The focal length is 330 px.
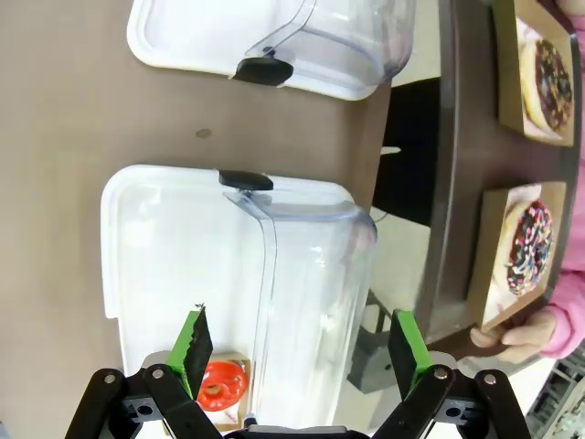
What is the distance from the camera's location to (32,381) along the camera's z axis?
0.34 metres

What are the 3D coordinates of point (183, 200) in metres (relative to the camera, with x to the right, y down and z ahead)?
(-0.123, -0.029, 0.355)

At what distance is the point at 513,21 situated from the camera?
0.647 feet

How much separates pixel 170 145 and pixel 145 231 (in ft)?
0.33

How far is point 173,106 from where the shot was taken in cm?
33.5

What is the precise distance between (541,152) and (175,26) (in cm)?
41.5

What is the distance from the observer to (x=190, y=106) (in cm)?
34.2

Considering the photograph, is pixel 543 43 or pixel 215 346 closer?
pixel 543 43

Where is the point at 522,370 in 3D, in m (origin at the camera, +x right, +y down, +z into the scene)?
(0.846, 0.533, 0.934)

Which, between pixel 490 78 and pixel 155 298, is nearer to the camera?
pixel 490 78

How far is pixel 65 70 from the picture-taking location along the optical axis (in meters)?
0.28

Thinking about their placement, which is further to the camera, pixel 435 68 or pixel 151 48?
pixel 435 68

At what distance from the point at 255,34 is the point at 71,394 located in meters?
0.55

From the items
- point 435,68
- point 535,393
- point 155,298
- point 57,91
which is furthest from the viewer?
point 435,68

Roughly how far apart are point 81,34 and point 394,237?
5.155 feet

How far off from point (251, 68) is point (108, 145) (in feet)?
0.58

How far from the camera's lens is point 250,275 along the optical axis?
41.4cm

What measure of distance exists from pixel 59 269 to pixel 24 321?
4.14 inches

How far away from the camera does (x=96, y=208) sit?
0.33m

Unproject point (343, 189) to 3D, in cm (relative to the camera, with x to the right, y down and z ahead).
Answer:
(6.2, -4.5, 40.4)

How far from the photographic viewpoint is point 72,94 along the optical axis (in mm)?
289

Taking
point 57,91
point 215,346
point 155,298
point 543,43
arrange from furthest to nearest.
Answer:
point 215,346
point 155,298
point 57,91
point 543,43

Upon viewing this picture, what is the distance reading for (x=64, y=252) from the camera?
1.078ft
